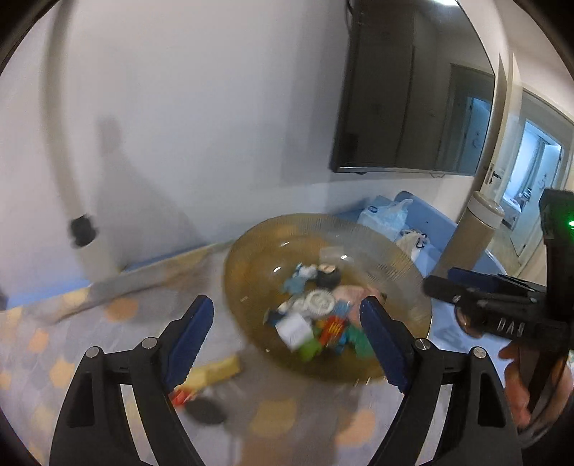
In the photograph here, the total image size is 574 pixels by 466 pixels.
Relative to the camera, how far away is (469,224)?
25.9 centimetres

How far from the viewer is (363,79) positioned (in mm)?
218

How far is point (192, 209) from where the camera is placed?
32.5cm

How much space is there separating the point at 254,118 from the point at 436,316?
43.7cm

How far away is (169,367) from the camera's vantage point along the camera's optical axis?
0.061 metres

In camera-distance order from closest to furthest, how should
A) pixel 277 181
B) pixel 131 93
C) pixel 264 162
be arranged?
pixel 131 93
pixel 264 162
pixel 277 181

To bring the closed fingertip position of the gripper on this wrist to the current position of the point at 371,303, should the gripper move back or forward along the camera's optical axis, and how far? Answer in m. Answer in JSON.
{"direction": "back", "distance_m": 0.028}

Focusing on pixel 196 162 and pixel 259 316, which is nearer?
pixel 259 316

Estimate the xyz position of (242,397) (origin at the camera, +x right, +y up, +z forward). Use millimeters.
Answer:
(-45, -169, 190)

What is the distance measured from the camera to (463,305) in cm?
12.0

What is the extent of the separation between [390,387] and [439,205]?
41.83 inches

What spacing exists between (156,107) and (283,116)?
0.192m

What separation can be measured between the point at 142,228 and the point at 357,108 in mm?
359

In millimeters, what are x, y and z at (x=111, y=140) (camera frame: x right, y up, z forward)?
(-224, 129, 198)

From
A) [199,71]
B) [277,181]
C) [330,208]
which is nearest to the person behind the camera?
[199,71]

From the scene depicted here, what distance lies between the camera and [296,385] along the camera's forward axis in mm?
208

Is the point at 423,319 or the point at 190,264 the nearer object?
the point at 423,319

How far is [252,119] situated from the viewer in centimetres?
29.1

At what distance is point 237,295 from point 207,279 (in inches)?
3.73

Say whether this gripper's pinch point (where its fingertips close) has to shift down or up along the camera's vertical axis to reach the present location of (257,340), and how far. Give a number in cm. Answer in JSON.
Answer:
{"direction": "down", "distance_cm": 6.3}

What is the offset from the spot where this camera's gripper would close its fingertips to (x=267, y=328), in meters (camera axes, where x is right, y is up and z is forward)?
(-0.020, -0.070, 0.114)

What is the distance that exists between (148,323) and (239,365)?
4.95 inches

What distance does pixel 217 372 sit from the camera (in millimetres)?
200

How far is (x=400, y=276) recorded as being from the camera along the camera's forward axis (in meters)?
0.303

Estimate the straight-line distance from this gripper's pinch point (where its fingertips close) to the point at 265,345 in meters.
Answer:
0.106

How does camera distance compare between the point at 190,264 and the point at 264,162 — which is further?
the point at 264,162

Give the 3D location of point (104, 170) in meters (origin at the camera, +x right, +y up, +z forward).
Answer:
(-0.242, 0.093, 0.213)
